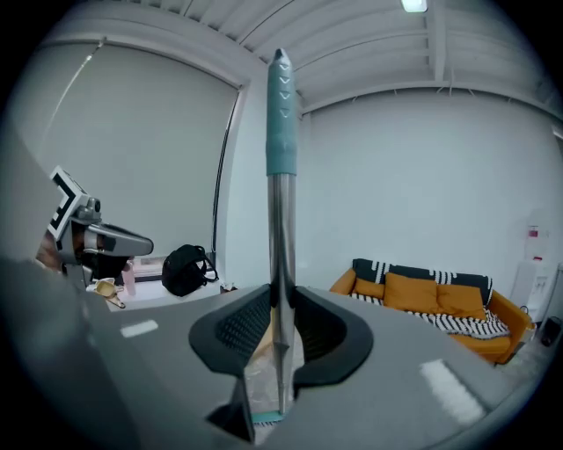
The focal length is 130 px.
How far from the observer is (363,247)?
1.305 meters

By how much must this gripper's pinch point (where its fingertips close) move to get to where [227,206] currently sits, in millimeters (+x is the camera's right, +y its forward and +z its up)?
(-474, 996, 191)

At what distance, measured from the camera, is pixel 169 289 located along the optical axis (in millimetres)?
747

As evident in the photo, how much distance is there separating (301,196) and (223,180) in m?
1.044

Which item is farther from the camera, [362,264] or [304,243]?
[304,243]

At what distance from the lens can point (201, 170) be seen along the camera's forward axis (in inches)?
42.87

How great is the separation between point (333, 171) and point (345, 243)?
88.9 centimetres

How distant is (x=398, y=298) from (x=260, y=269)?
1.325 metres

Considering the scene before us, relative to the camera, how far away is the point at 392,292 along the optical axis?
2.732ft

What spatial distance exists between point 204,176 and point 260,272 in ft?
3.812

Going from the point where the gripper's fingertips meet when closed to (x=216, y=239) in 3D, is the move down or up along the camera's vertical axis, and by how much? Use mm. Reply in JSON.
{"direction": "down", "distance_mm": 115}

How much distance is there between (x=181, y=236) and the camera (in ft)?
3.362

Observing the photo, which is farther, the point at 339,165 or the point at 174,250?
the point at 339,165

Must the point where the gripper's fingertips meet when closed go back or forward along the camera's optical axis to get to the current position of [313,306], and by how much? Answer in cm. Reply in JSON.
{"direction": "back", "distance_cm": 2.3}

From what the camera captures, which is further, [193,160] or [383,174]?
[383,174]

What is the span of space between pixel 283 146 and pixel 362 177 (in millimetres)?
1583

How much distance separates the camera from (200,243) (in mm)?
1167

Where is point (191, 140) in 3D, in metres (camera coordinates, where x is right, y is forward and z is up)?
(-0.838, 0.961, 0.760)

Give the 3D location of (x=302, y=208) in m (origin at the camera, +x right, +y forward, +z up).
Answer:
(0.270, 1.814, 0.195)

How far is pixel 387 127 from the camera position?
3.531 feet

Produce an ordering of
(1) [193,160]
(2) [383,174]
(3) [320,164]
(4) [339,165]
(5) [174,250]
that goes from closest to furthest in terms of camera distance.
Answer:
1. (5) [174,250]
2. (1) [193,160]
3. (2) [383,174]
4. (4) [339,165]
5. (3) [320,164]

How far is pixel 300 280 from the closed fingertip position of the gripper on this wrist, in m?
1.889

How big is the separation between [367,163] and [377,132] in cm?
41.5

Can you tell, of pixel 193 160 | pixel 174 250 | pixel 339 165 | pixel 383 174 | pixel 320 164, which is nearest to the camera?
pixel 174 250

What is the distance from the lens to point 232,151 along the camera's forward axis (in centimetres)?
110.4

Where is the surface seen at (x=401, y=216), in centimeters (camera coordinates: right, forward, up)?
(118.3, 106.2, 6.2)

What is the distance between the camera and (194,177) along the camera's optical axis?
41.56 inches
